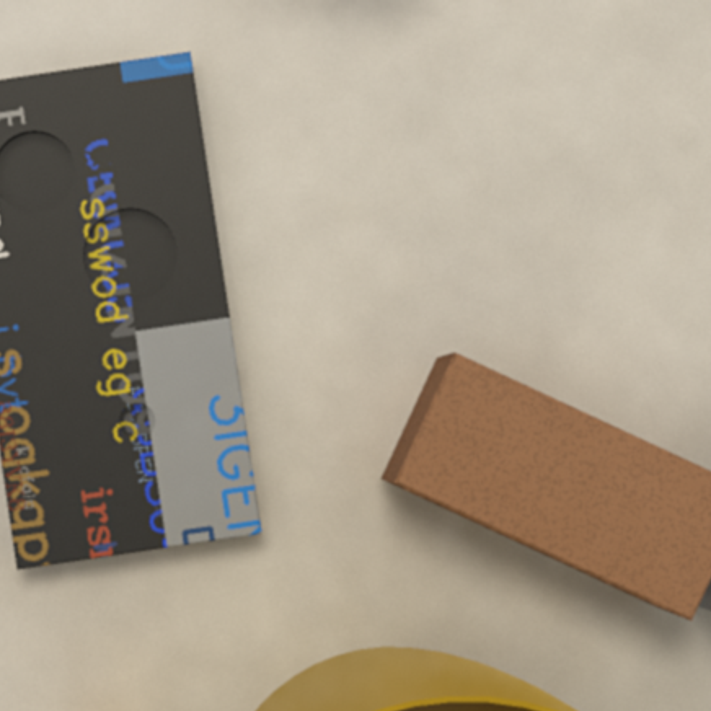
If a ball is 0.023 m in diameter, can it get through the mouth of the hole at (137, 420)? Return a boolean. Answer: false
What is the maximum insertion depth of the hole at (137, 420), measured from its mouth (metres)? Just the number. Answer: 0.003
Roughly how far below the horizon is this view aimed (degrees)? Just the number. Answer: 84
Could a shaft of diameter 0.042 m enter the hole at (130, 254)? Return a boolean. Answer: false
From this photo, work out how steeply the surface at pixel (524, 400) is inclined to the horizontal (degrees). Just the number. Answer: 0
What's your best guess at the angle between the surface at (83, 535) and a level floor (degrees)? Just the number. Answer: 0
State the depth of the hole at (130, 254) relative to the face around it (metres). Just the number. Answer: 0.003
